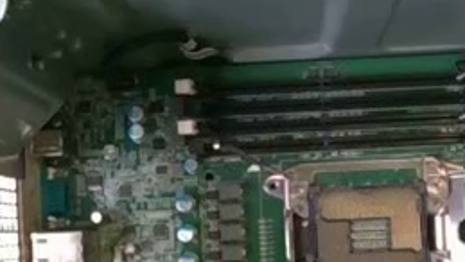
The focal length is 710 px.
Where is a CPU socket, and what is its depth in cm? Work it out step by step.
Position in the image: (376, 243)
Opposite edges: (285, 239), (459, 231)
Apparent size = √((459 − 285)² + (239 − 231)²) = 174 px
Actual size ≈ 8.6 cm
Distance from the camera = focal length × actual size ÷ apparent size = 710 × 8.6 ÷ 174 = 35.1 cm
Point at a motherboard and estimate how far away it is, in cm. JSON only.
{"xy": [293, 259], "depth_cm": 35.5}
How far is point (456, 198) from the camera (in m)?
0.347
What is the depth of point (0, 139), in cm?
27.8
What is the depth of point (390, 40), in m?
0.330
